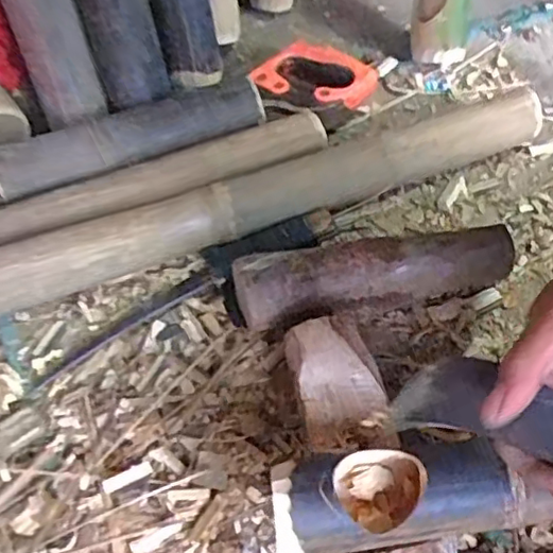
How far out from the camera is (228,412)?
54.6cm

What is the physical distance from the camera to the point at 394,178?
0.66m

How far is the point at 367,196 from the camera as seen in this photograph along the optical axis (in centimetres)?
66.1

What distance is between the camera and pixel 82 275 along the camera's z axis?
0.60 metres

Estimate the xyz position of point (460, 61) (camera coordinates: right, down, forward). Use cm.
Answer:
(22.6, -25.2, 80.8)

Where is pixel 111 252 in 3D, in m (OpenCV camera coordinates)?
(-0.136, -0.015, 0.598)

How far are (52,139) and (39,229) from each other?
0.343 feet

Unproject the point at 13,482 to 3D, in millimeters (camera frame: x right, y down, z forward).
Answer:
(-194, 158, 504)

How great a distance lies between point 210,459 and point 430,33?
554 millimetres

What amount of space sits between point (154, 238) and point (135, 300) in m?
0.06

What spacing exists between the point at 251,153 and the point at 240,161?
0.01 meters

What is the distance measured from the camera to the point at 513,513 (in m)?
0.39

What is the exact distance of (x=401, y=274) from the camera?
0.57 m

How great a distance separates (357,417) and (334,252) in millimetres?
157

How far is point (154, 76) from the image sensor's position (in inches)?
29.07

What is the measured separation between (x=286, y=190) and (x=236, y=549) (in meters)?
0.33

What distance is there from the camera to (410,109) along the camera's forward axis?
2.569ft

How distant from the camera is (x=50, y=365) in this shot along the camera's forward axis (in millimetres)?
580
